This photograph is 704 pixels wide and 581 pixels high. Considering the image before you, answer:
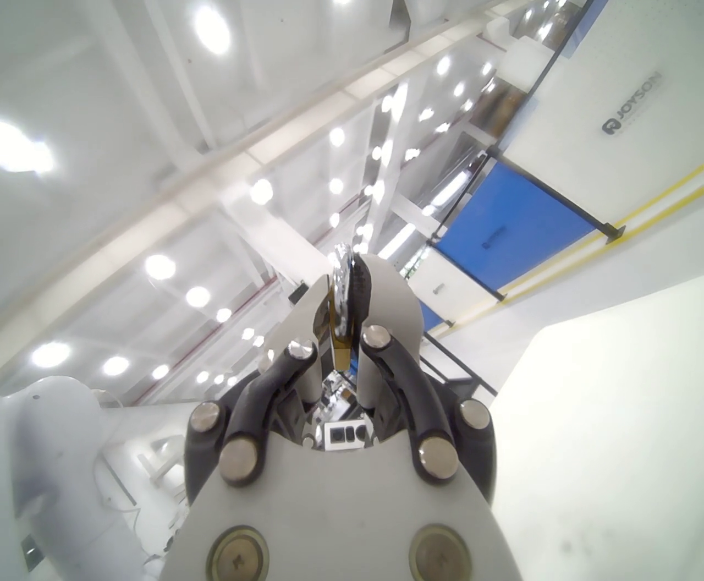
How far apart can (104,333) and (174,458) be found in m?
3.369

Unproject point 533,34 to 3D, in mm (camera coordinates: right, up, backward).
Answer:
(3172, 4270, -4276)

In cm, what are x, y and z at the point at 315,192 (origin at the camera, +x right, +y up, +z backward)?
(-59.6, 143.4, -441.9)

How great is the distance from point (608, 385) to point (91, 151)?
341.5 cm

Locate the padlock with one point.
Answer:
[335,323]

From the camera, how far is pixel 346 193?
16.497 ft

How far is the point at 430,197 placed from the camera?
6.197 m

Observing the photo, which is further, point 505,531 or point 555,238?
point 555,238

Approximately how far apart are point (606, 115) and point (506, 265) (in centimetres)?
164.1

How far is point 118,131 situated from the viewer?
2206 mm

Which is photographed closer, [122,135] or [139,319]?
[122,135]

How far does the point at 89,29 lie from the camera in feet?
5.335

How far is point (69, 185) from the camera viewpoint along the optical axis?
7.037 feet

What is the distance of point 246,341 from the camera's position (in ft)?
19.779

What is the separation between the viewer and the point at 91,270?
2.408 m

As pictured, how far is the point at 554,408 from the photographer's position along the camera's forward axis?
16.33 inches

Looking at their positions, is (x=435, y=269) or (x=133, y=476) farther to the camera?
(x=133, y=476)

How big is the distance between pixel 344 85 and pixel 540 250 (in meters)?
3.047
